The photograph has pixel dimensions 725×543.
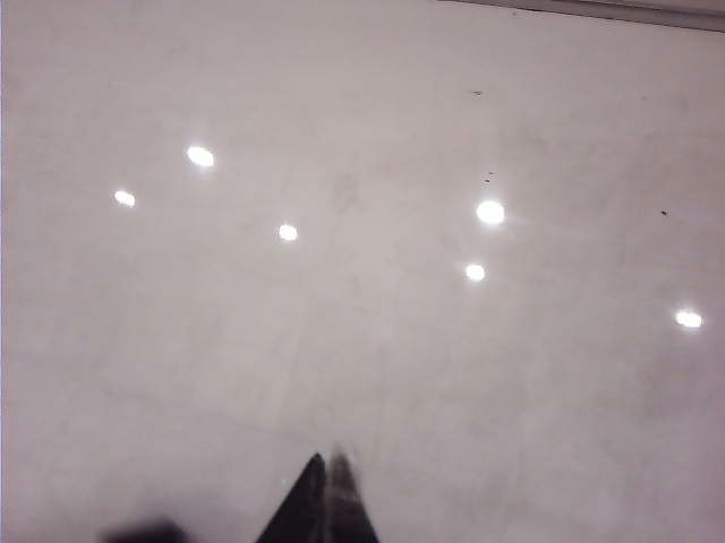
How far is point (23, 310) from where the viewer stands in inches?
16.73

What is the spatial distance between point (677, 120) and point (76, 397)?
512mm

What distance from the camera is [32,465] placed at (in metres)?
0.399

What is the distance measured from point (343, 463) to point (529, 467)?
130mm

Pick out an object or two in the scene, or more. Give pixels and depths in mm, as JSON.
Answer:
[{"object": "whiteboard", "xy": [374, 283], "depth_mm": 397}]

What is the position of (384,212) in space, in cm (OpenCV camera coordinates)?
(1.2, -4.6, 40.8)

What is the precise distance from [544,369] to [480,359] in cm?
4.5

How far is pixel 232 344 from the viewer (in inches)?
15.76

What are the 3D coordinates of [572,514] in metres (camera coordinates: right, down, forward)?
(0.137, 0.165, 0.349)

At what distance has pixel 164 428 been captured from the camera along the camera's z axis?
393mm

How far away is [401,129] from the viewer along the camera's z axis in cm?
42.1

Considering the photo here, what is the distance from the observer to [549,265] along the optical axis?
1.261ft

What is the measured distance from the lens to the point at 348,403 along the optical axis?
0.381 meters

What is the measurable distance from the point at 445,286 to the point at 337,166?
0.434 ft

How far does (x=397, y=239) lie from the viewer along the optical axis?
1.320ft
